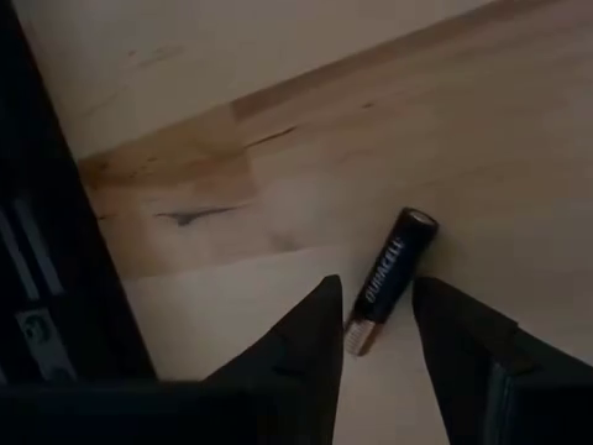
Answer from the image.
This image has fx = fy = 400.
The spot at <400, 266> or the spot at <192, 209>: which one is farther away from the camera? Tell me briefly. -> I'd go with the spot at <192, 209>.
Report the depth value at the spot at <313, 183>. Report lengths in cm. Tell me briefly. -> Roughly 10.8 centimetres from the viewpoint.
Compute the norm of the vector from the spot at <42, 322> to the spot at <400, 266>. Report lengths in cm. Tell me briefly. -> That's roughly 11.8 centimetres.
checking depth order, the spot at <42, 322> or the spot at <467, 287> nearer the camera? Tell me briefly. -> Pretty sure it's the spot at <467, 287>.
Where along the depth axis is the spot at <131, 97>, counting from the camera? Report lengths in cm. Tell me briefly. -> Depth: 12.7 centimetres.
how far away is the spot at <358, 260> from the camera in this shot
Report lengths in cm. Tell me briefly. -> 10.8 centimetres or so.
